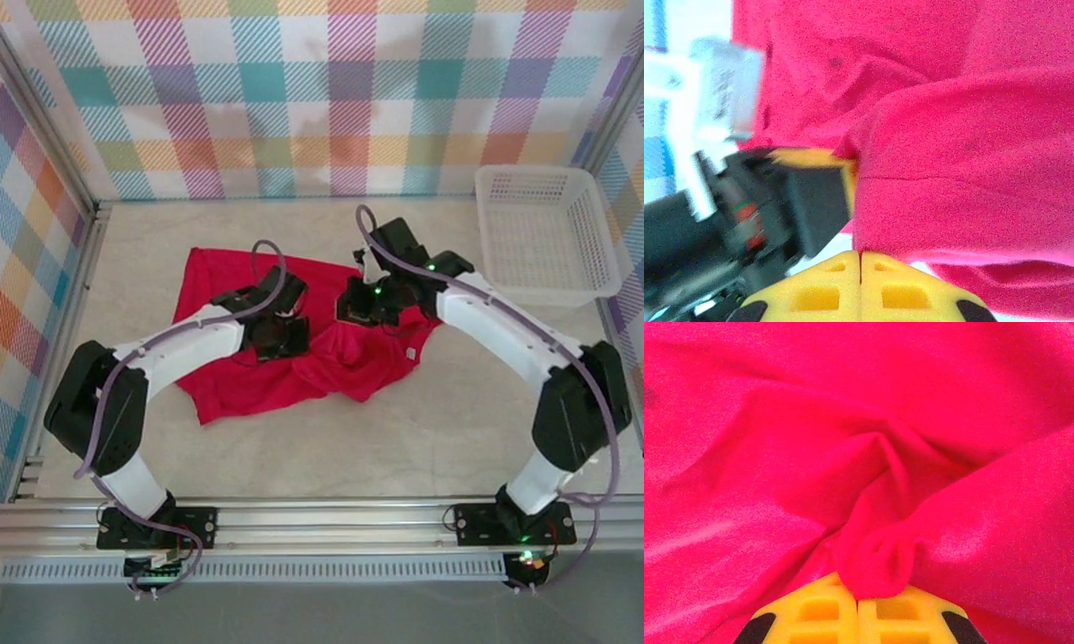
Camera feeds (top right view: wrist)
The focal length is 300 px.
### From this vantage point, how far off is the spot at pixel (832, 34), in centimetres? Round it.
Roughly 28 centimetres.

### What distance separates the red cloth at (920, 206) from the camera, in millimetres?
Roughly 127 millimetres.

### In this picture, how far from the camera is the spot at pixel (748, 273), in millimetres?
Roughly 134 millimetres.

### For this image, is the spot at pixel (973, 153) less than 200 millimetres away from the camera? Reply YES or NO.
YES.

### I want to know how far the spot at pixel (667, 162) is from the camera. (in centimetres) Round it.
Roughly 62 centimetres.

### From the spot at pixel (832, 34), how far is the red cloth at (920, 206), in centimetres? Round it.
Roughly 21 centimetres.

